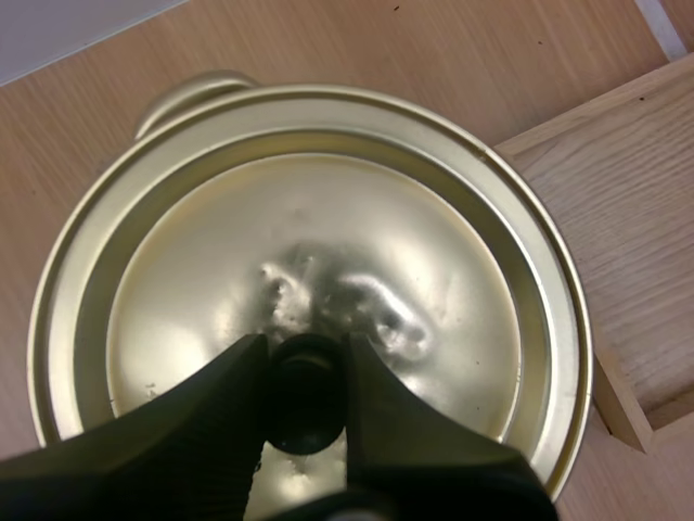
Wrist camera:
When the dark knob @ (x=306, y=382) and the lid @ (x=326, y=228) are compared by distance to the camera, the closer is the dark knob.
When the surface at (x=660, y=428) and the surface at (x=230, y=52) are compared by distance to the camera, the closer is the surface at (x=660, y=428).
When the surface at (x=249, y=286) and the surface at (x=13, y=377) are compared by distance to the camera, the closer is the surface at (x=249, y=286).
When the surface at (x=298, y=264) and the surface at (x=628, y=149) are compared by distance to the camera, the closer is the surface at (x=298, y=264).
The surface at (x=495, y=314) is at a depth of 14.8 cm.
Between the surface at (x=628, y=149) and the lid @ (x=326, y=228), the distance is 18.0 cm.
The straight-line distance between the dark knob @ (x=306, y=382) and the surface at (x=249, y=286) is 4.2 cm.
